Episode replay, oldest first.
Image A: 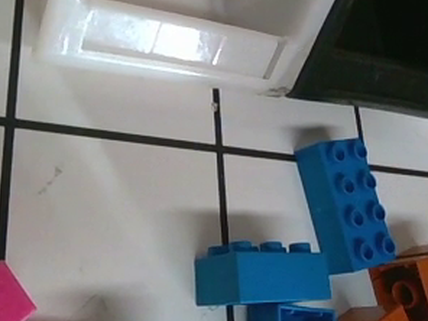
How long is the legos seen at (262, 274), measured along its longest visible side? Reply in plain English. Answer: Around 2.2 inches long.
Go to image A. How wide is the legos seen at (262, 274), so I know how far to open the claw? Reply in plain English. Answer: Maybe 0.8 inches.
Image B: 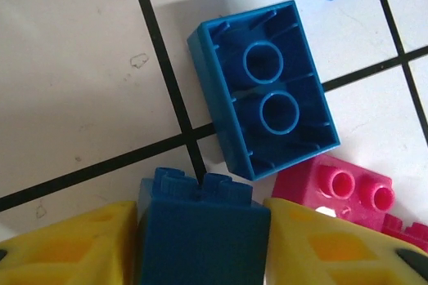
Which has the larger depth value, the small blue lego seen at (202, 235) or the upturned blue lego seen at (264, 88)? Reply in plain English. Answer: The upturned blue lego, by depth.
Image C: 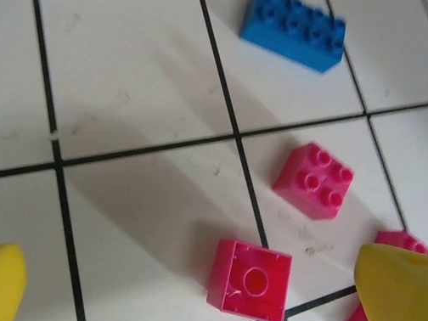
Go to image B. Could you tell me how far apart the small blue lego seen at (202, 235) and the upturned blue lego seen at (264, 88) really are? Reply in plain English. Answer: About 1.9 inches.
